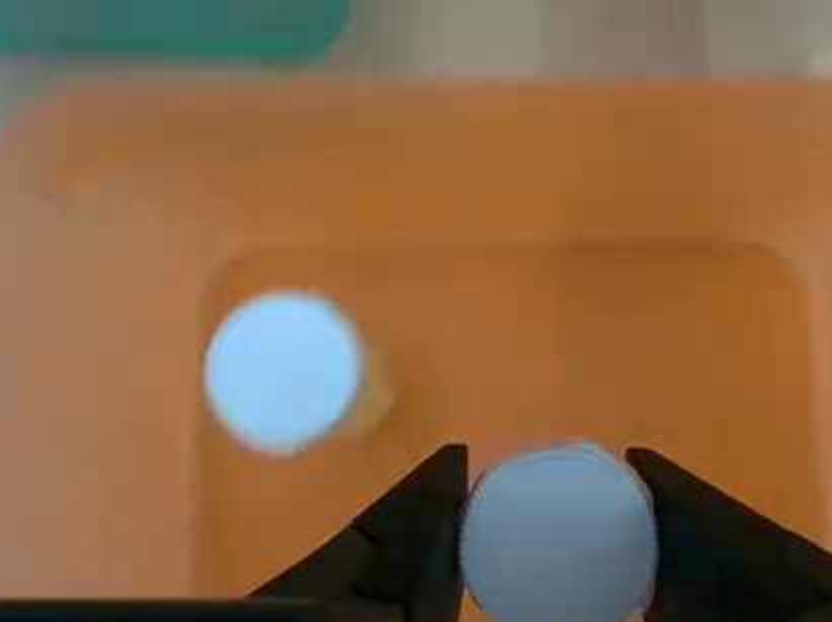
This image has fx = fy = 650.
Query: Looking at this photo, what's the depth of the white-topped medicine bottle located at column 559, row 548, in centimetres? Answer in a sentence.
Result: By my estimate, the white-topped medicine bottle located at column 559, row 548 is 8.5 centimetres from the camera.
